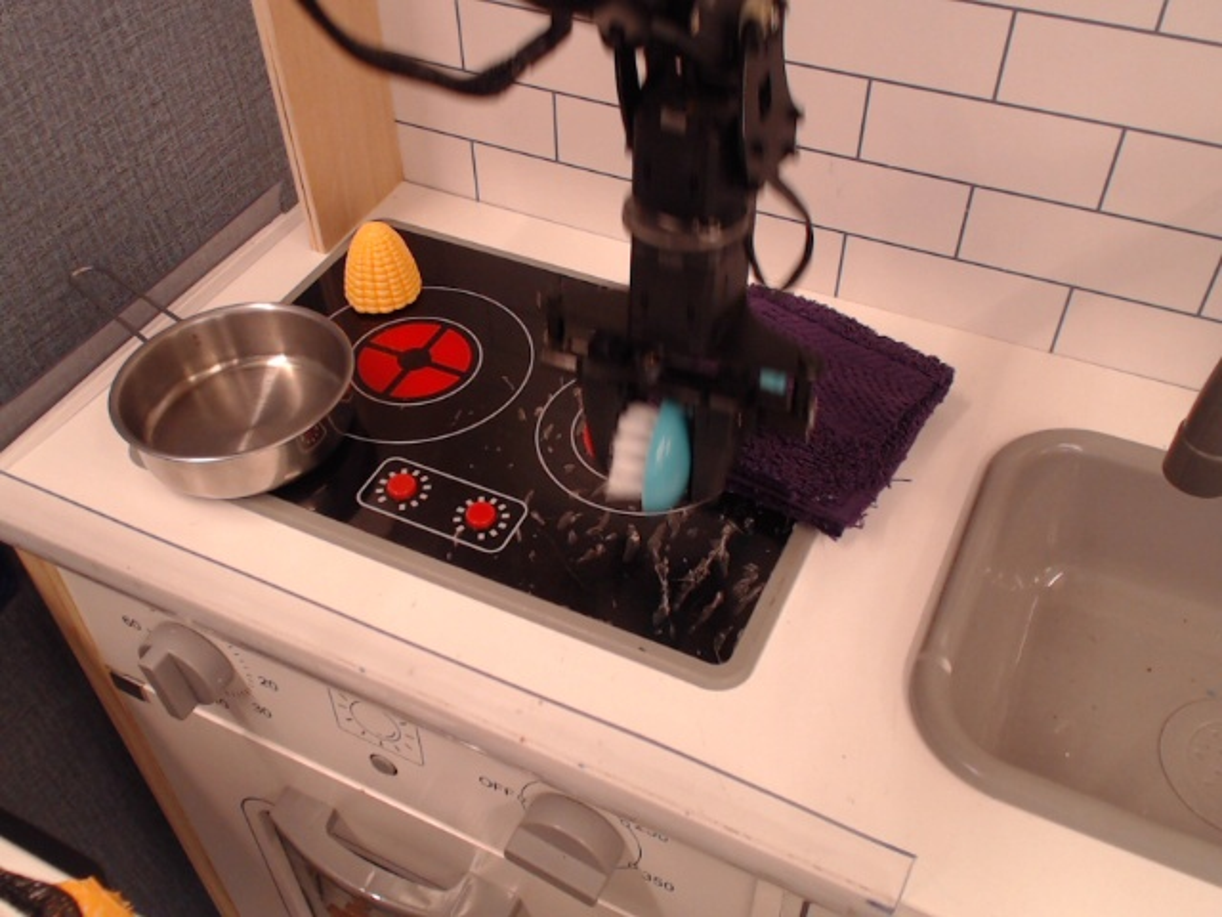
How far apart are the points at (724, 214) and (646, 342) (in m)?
0.05
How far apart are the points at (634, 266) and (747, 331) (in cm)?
4.8
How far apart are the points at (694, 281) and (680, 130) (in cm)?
5.0
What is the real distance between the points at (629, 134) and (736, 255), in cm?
5.6
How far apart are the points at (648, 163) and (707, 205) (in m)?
0.02
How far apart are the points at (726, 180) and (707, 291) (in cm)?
3.7
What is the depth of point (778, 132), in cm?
35.0
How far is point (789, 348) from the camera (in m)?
0.39
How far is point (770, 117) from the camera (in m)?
0.34
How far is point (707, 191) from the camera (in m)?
0.34
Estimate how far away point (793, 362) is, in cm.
38.2
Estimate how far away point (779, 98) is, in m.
0.34
